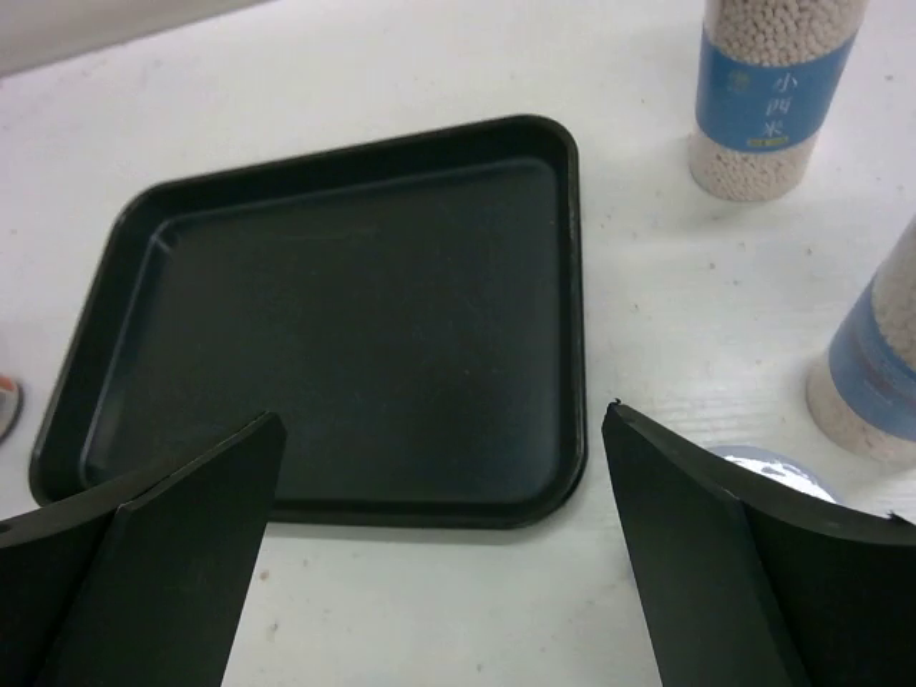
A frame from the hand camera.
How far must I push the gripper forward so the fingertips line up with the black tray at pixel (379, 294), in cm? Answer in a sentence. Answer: Along where the gripper points, the separation between its tips and the black tray at pixel (379, 294) is 16.7 cm.
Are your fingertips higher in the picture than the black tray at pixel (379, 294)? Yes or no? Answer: No.
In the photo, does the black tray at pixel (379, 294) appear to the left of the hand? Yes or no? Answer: Yes.
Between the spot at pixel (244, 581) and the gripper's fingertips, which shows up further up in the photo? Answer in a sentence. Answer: In the photo, the gripper's fingertips appear further up.
